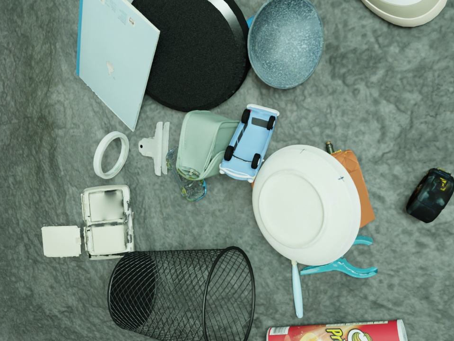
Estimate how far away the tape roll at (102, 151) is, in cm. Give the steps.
Edges: (120, 132), (101, 177)
Physical size ≈ 9.4 cm
Apparent size = √((120 - 101)² + (177 - 132)²) = 49 px
Focal length ≈ 430 px
Depth = focal length · physical size / apparent size = 430 · 9.4 / 49 = 82.5 cm
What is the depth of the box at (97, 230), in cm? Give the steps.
Edges: (41, 229), (133, 229)
Physical size ≈ 18.3 cm
Apparent size = 133 - 41 = 92 px
Depth = focal length · physical size / apparent size = 430 · 18.3 / 92 = 85.5 cm
